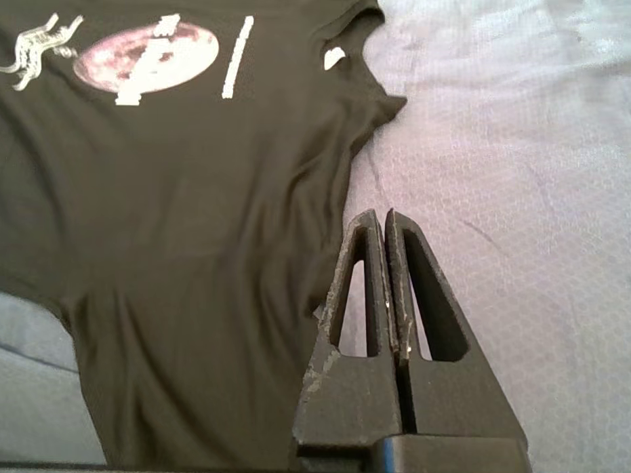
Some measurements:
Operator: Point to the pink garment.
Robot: Not visible.
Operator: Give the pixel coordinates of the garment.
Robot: <144, 170>
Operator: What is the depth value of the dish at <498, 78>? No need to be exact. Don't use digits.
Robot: No dish visible.
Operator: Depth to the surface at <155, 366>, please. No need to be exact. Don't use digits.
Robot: Twenty-five centimetres.
